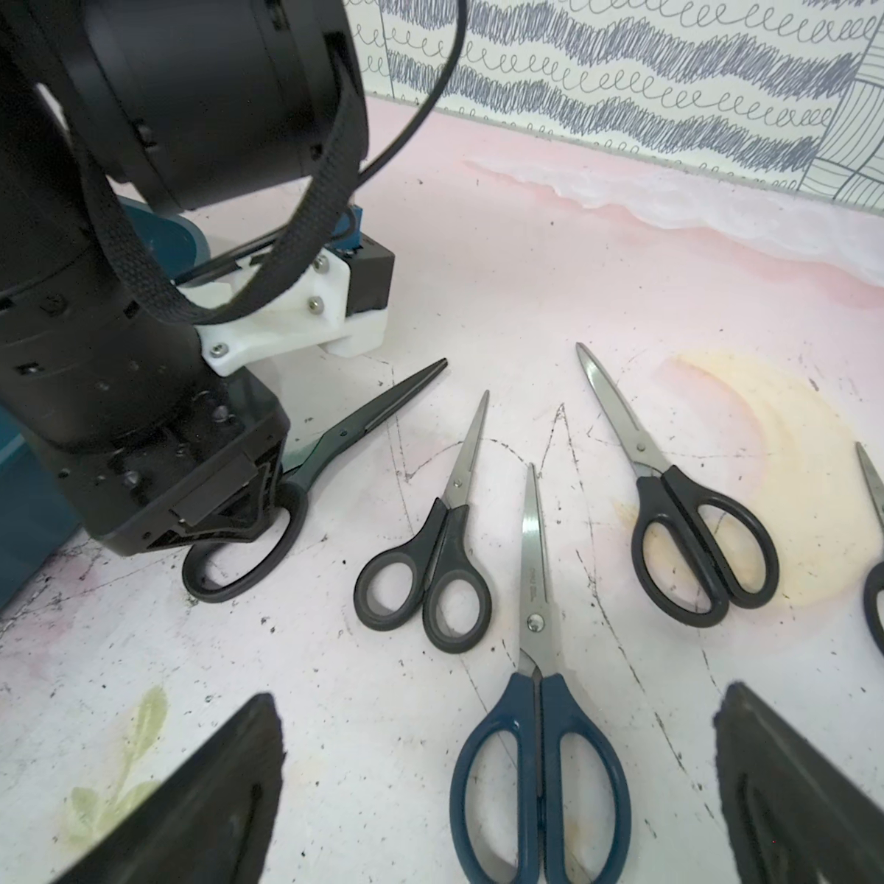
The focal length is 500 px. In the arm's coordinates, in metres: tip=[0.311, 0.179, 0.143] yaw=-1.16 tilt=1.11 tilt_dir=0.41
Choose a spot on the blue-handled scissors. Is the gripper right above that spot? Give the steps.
Blue-handled scissors: pixel (536, 710)
Going straight down, the gripper lands at: (492, 775)
Error right in the image ≈ 0.018 m
Error up in the image ≈ 0.022 m
Image right, in the arm's axes = (cos(yaw), sin(yaw)) = (cos(-1.16), sin(-1.16)) = (0.399, -0.917)
Image up, in the arm's axes = (-sin(yaw), cos(yaw)) = (0.917, 0.399)
Move = error right · image right + error up · image up = 0.018 · (0.399, -0.917) + 0.022 · (0.917, 0.399) = (0.027, -0.008) m
Goal = tip + move = (0.311, 0.179) + (0.027, -0.008) = (0.338, 0.171) m
Distance to move = √(0.027² + (-0.008)²) = 0.028 m
Lined up (within 0.02 m)? 0.028 ≥ 0.02, so no
